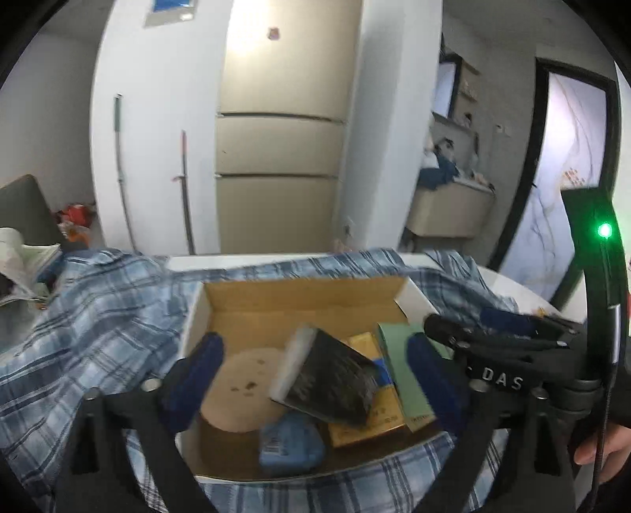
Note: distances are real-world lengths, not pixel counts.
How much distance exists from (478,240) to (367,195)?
123.5cm

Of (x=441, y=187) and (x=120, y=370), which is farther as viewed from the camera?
(x=441, y=187)

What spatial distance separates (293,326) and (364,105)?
139.0 centimetres

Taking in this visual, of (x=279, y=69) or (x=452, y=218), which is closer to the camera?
(x=279, y=69)

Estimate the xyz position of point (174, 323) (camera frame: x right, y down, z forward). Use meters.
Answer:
(-0.144, 0.059, 0.213)

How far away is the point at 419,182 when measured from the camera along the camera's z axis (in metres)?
1.234

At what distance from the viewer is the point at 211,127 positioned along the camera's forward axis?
1.110 m

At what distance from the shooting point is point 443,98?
1.368 meters

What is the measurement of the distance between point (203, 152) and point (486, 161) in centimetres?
211.2

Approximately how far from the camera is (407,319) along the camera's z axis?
0.274 meters

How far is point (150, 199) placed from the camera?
47.73 inches

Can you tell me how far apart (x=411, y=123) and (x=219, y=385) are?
128.3 centimetres

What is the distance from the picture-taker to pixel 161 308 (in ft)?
0.752

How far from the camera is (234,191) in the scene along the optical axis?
0.899 meters

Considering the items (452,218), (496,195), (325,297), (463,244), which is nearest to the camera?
(325,297)

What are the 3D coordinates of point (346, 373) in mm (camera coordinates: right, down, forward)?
(19, 65, 137)

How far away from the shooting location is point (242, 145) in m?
0.810

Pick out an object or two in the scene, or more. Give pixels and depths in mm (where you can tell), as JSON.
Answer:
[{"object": "blue plaid shirt", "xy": [79, 332]}, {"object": "yellow box", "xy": [367, 430], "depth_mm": 132}, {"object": "open cardboard box", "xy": [221, 292], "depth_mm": 233}, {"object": "green box", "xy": [398, 355], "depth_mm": 186}, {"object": "fridge", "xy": [280, 150], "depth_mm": 862}, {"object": "blue tissue pack", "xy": [290, 444], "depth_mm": 119}]
